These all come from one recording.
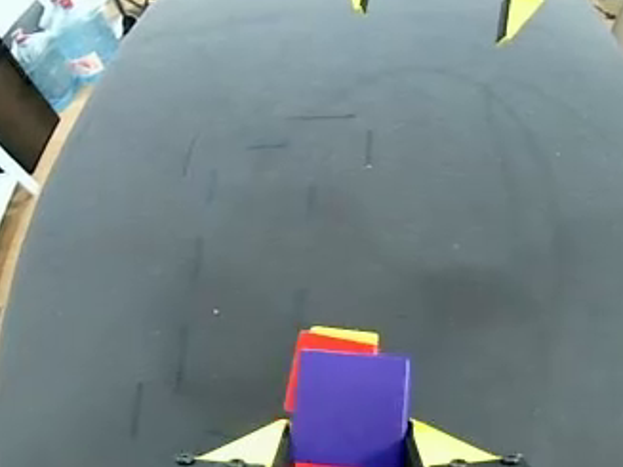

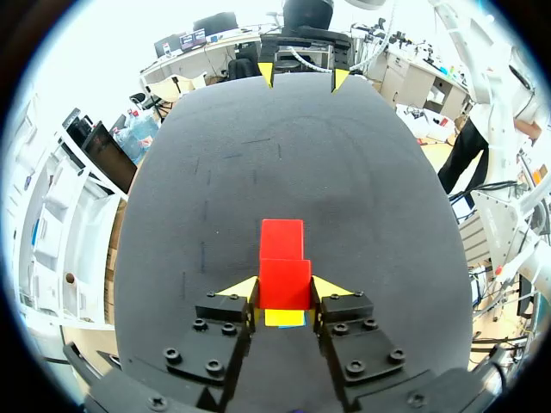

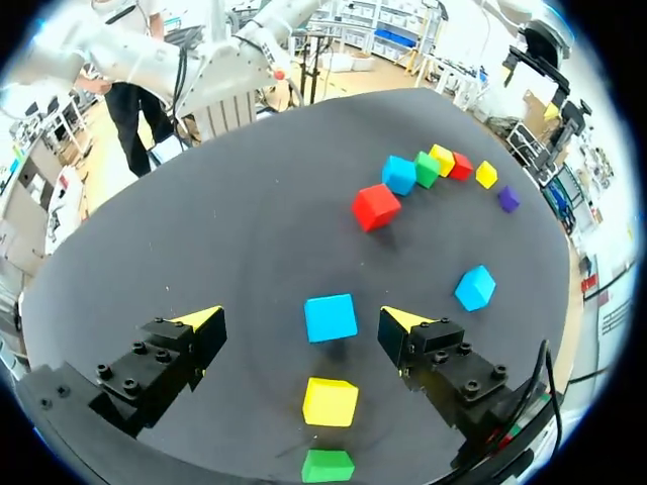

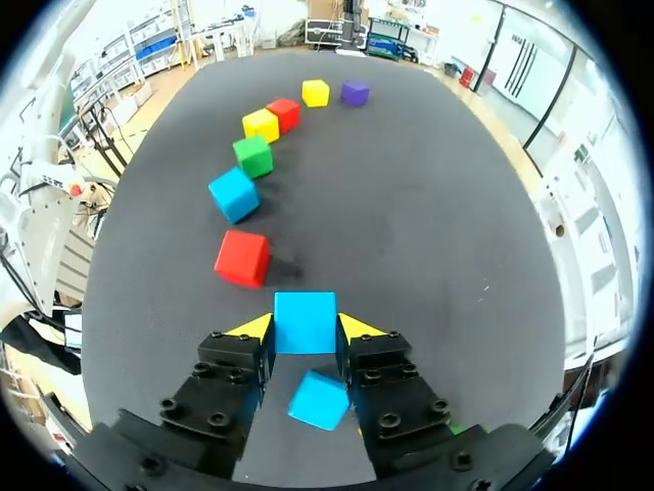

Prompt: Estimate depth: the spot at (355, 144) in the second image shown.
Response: About 32.8 cm.

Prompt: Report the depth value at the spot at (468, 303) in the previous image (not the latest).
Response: 16.3 cm or so.

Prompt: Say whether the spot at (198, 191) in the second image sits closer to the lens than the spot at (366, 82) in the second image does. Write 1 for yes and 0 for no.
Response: 1

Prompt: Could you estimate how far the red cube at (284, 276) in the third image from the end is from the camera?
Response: Looks like 10.0 cm.

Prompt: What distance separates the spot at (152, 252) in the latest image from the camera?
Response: Close to 16.6 cm.

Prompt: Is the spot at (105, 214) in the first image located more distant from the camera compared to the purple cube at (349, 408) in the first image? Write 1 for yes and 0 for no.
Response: 1

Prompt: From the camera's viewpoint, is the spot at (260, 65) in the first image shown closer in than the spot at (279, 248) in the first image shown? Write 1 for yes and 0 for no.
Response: 0

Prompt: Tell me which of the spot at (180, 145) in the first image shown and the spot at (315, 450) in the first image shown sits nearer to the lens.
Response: That's the spot at (315, 450) in the first image shown.

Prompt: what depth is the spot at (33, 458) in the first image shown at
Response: I'd say 24.0 cm.

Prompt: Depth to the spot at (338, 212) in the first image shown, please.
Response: Maybe 30.9 cm.

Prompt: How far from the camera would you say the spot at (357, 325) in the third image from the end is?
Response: Depth: 6.3 cm.

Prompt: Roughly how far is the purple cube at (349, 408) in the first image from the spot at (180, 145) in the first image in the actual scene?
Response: Close to 32.9 cm.

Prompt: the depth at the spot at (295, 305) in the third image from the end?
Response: Close to 9.3 cm.

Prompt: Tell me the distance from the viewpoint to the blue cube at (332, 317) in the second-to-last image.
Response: 13.2 cm or so.

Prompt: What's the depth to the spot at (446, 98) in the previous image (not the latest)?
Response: That's 44.1 cm.

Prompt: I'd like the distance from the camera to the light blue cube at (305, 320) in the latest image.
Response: I'd estimate 10.1 cm.

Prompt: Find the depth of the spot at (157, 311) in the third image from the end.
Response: 19.9 cm, roughly.

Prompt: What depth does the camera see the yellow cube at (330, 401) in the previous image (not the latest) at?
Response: 10.4 cm.

